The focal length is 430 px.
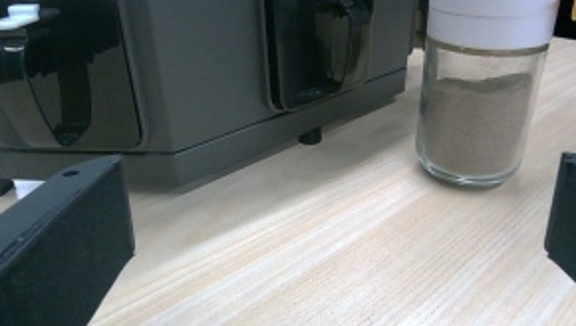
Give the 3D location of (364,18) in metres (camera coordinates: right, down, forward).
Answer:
(0.033, -0.061, 0.179)

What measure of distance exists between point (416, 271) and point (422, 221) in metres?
0.028

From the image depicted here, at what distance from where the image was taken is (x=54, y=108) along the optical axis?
0.491 ft

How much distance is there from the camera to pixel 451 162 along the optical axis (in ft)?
0.585

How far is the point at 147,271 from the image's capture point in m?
0.148

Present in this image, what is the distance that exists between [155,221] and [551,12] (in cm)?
16.4

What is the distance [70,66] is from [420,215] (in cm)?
14.1

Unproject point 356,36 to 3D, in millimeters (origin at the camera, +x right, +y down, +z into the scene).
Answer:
(30, -55, 183)

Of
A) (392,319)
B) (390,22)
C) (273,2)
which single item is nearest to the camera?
(392,319)

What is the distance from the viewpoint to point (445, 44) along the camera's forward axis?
158 mm

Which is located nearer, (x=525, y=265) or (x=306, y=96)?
(x=525, y=265)

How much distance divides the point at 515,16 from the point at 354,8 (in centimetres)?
6.1

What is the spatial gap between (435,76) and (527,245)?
7.1 centimetres

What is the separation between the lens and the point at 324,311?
130 millimetres

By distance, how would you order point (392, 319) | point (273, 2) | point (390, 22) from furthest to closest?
point (390, 22)
point (273, 2)
point (392, 319)

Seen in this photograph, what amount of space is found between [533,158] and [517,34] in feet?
0.277

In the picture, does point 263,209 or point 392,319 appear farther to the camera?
point 263,209

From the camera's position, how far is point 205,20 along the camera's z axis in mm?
160

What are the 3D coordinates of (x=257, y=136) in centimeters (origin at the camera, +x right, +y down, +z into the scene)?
(-1.4, -1.3, 20.1)

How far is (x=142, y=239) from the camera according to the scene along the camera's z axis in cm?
16.3

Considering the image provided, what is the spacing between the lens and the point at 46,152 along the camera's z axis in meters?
0.181

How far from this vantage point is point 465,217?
0.166 m
